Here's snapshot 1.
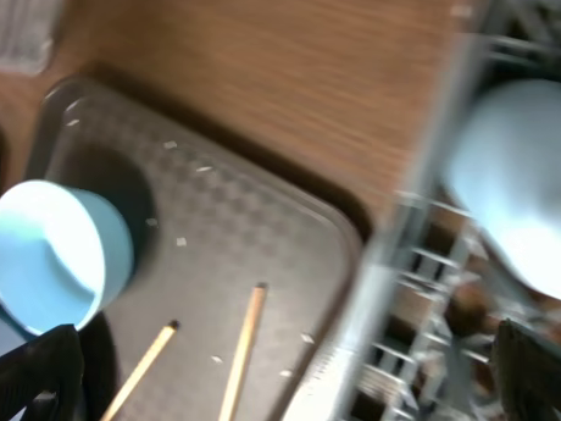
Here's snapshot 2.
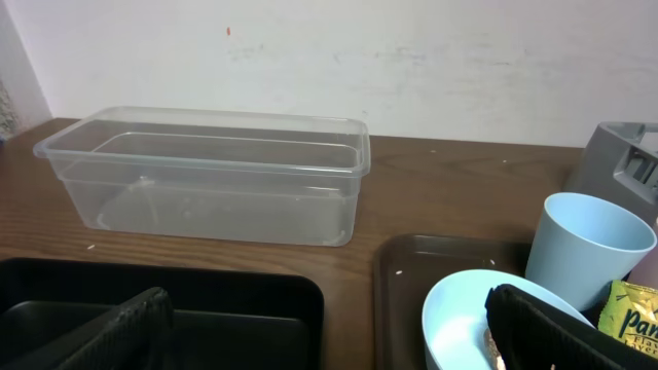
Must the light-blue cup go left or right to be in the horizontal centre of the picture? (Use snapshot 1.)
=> right
